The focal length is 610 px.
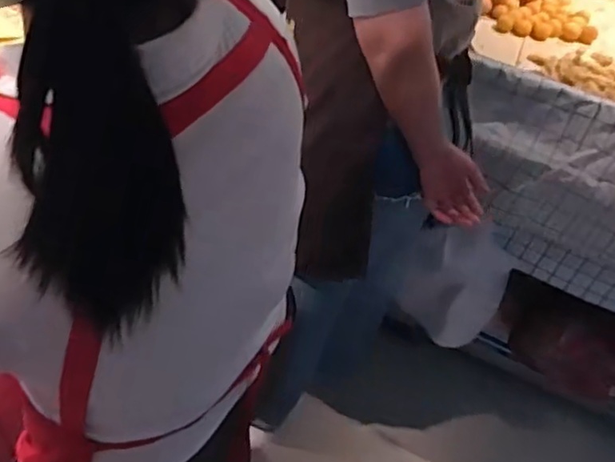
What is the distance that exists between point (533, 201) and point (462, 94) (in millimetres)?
358

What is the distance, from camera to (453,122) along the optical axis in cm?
101.8

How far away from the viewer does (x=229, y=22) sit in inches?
17.82

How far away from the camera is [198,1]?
415 millimetres

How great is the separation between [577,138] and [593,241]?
22.4 centimetres

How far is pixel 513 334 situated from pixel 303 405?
58.3cm

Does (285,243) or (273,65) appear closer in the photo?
(273,65)

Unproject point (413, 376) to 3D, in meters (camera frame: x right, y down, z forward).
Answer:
(0.265, 0.363, 1.664)

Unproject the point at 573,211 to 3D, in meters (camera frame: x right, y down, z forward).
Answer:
(0.516, -0.046, 1.259)

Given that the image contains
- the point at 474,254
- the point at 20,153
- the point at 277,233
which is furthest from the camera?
the point at 474,254

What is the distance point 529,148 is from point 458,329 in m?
0.475

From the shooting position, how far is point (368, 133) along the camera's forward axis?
2.949ft

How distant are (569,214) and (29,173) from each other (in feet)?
3.756

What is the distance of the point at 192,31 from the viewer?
16.02 inches

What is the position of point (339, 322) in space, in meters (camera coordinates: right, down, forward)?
(0.064, 0.193, 1.394)

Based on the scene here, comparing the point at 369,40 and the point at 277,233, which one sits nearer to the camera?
the point at 277,233

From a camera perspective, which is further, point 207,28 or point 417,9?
point 417,9

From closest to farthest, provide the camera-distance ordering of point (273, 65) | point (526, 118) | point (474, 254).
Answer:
point (273, 65) → point (526, 118) → point (474, 254)

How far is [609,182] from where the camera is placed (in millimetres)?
1191

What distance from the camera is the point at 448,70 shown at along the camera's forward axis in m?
0.925

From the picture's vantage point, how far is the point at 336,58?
2.938ft

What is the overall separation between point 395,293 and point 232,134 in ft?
3.326

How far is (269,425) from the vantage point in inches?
62.87
